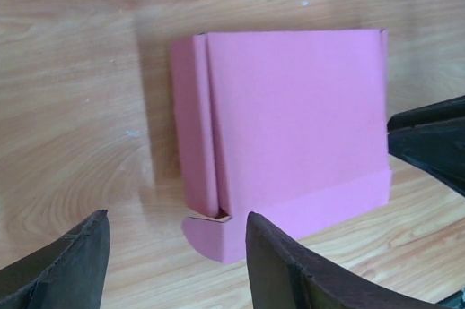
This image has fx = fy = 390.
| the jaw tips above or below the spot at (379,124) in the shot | below |
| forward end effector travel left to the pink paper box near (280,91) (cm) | 6.6 |
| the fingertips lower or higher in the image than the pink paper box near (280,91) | lower |
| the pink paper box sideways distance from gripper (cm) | 4.9 to the right |
